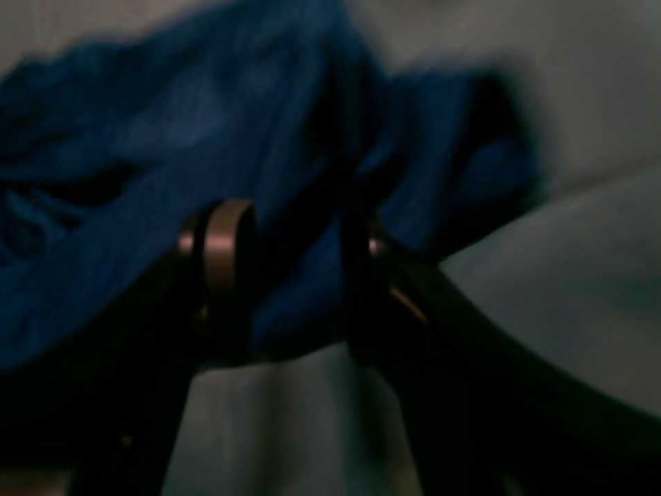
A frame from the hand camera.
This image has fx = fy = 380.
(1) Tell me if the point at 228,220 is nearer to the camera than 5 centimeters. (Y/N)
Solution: N
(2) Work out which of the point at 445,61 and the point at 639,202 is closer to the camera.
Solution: The point at 639,202
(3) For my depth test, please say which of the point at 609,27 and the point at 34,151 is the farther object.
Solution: The point at 34,151
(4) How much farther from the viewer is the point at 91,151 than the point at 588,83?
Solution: Roughly 9.2 centimeters
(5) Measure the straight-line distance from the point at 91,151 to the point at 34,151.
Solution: Roughly 6.7 centimeters
